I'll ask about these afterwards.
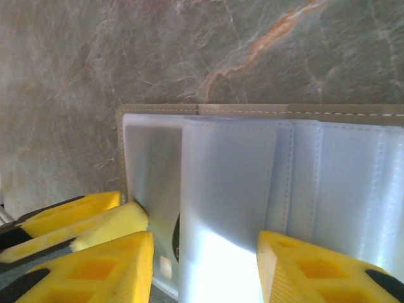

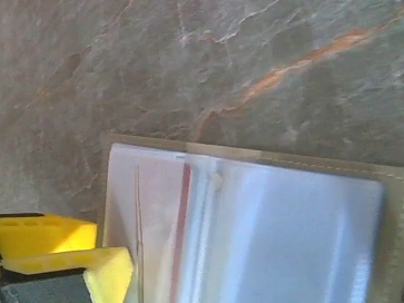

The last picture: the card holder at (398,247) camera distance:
14 cm
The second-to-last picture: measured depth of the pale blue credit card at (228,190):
9 cm
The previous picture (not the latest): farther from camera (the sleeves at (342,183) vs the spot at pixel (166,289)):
The spot at pixel (166,289)
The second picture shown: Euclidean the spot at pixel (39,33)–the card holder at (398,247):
29 cm
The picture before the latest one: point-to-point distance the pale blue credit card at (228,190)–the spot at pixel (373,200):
5 cm
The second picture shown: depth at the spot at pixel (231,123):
19 cm
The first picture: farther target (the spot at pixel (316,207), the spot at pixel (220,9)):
The spot at pixel (220,9)
